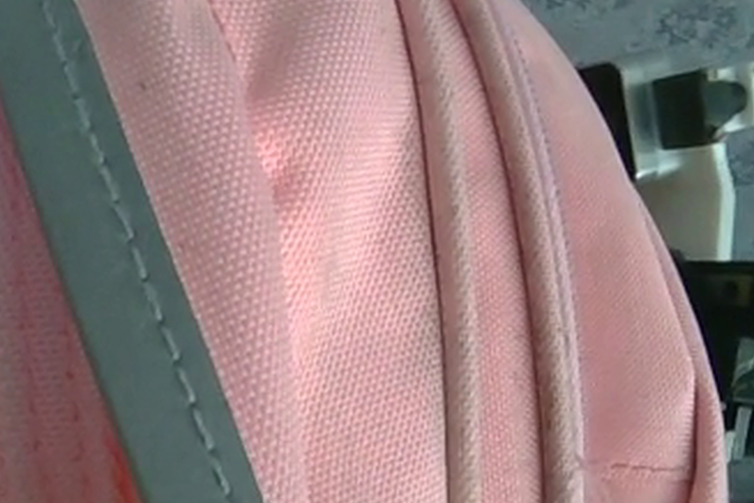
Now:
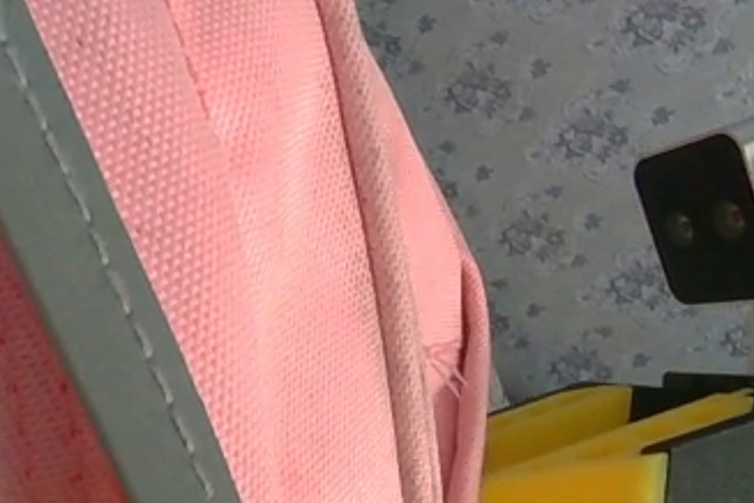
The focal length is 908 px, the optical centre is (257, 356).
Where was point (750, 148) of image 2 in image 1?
moved
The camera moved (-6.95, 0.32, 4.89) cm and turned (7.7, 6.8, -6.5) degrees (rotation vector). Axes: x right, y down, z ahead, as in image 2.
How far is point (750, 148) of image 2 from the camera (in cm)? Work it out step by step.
Same point in image 1: it moved, so can't triangulate
Estimated depth ≈ 20.4 cm
